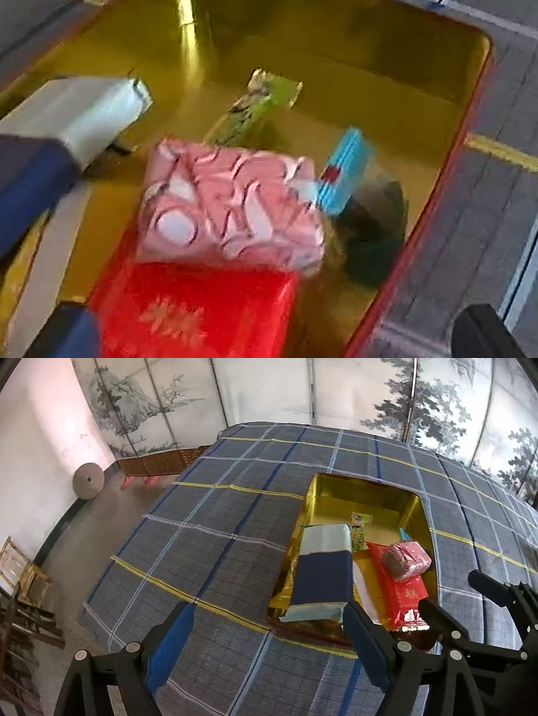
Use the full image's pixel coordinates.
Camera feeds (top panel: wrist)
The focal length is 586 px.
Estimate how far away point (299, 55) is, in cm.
31.1
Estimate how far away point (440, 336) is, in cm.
20.2
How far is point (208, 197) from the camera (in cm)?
14.9
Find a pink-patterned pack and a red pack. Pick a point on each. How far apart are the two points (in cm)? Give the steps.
Pink-patterned pack: at (232, 207), depth ≈ 14.9 cm
Red pack: at (190, 349), depth ≈ 14.2 cm
Difference in the image plane ≈ 3.8 cm
Depth difference = 14.9 − 14.2 = 0.7 cm
Total distance = √(difference in the image plane² + depth difference²) = √(3.8² + 0.7²) = 3.9 cm
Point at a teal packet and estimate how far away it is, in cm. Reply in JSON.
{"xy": [344, 169], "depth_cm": 20.4}
